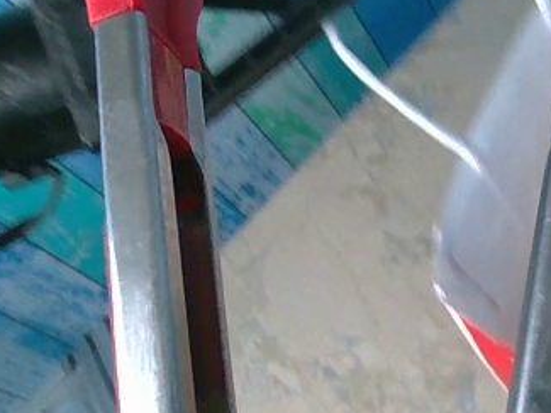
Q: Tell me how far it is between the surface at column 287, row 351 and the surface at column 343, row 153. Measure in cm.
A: 21.9 centimetres
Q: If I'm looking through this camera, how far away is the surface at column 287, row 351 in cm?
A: 58.1 centimetres
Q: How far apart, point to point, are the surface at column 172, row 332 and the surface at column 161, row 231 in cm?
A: 1.1 centimetres
